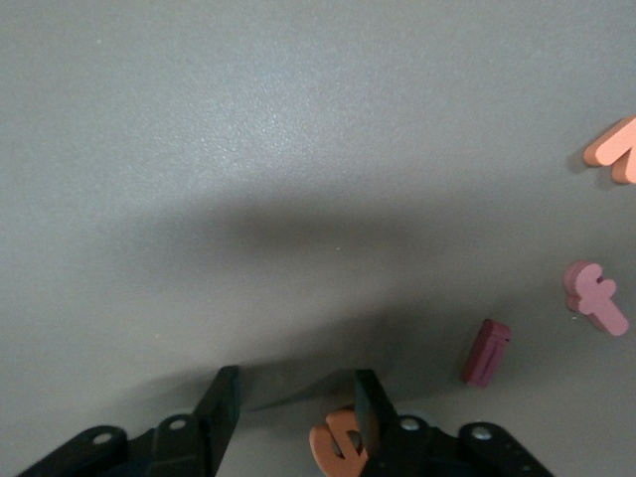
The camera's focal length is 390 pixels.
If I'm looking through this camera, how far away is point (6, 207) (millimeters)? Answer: 137 millimeters
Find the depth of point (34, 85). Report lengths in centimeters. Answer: 13.1 centimeters
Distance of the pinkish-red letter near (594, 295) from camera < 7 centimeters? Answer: No
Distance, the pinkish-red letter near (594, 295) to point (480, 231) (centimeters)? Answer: 5.2 centimeters
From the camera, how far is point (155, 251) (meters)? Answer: 0.142 meters
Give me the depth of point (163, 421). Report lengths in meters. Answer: 0.116 meters
